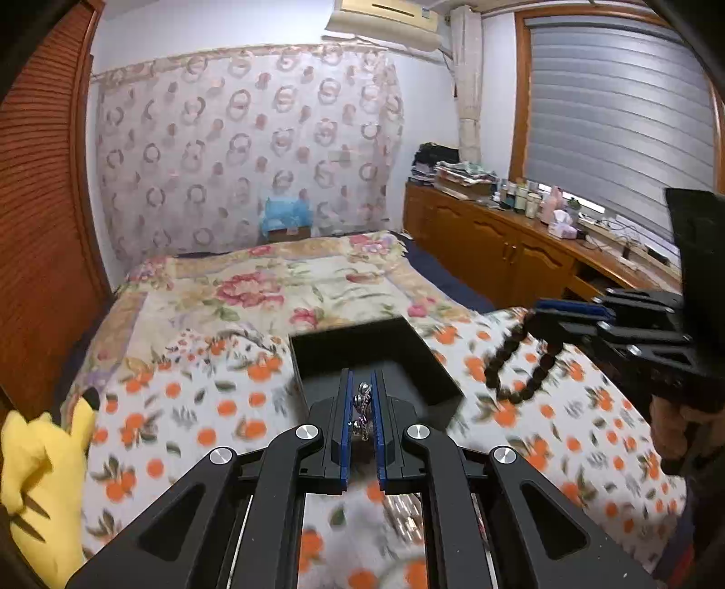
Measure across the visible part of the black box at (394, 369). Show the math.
True size ≈ 16.0 cm
Endpoints: (291, 353), (452, 378)
Size in pixels = √((452 − 291)² + (378 − 353)²) = 163 px
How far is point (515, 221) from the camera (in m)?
1.307
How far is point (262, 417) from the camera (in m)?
0.250
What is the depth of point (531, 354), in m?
0.348
